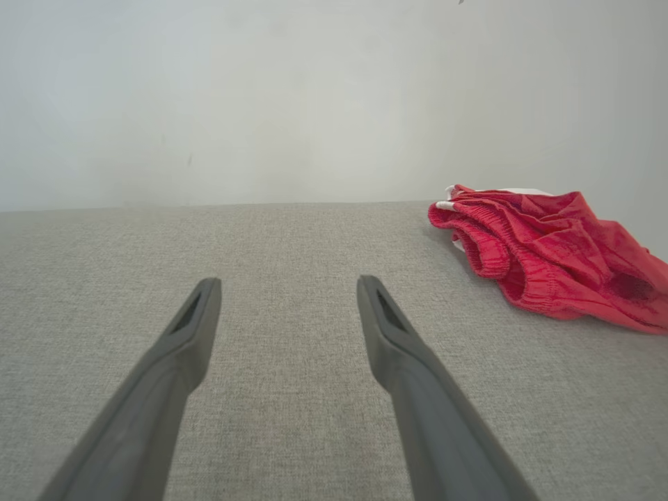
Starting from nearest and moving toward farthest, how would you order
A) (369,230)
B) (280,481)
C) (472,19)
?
(280,481) → (369,230) → (472,19)

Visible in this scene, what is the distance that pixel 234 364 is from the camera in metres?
0.183

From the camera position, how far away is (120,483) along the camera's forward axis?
0.168ft

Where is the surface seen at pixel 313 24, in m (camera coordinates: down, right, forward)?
(-0.287, -0.026, 0.426)

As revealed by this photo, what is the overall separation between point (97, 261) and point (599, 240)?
35.2 centimetres

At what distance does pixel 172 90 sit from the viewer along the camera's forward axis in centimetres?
44.6

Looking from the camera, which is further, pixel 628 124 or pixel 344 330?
pixel 628 124

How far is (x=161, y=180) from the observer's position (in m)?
0.511

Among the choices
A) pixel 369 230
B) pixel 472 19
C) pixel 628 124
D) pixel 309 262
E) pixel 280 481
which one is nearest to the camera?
pixel 280 481

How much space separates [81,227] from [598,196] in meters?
0.753

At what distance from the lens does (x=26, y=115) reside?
43.5cm

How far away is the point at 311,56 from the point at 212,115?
0.157 m

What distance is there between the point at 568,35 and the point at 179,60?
516 millimetres

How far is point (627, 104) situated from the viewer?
526 millimetres

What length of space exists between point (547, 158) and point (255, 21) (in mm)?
476

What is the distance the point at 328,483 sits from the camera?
5.59 inches

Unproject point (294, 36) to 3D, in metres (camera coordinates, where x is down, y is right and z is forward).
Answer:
(-0.275, -0.050, 0.431)

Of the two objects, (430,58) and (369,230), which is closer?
(369,230)

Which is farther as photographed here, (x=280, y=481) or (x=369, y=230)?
(x=369, y=230)

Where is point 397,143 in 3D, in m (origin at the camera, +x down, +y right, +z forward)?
(-0.160, 0.094, 0.522)

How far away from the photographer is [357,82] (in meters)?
0.469

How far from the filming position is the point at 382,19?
43.3 cm

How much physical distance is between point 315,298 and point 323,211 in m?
0.149
